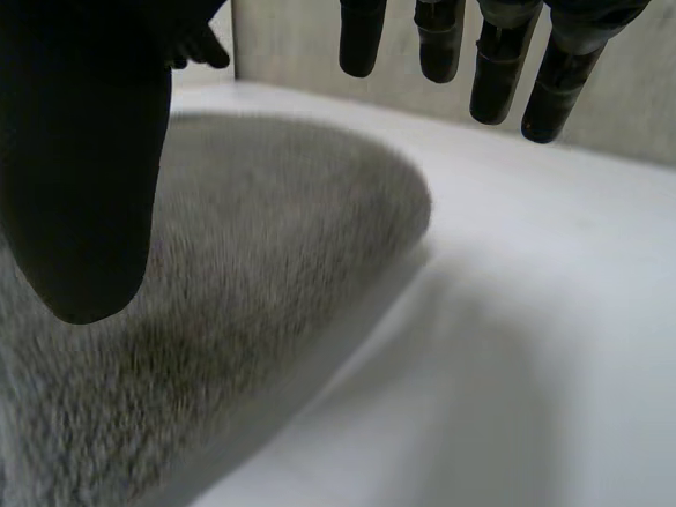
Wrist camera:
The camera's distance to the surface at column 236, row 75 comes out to eighty-eight centimetres.
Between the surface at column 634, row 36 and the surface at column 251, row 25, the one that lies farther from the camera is the surface at column 251, row 25.
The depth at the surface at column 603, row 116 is fifty-two centimetres.
